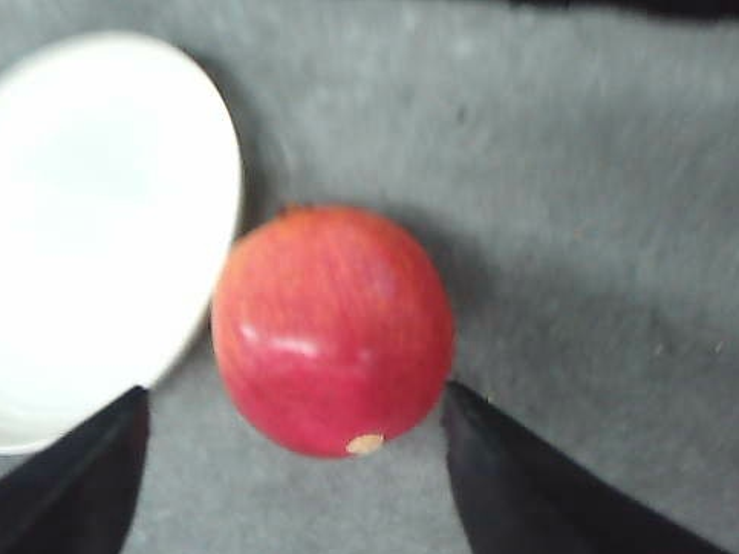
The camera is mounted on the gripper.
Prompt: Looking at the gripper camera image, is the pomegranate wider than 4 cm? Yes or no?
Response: yes

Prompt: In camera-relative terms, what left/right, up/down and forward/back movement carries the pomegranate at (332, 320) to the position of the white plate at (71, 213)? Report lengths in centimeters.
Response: left: 12.3, then up: 3.6, then forward: 15.6

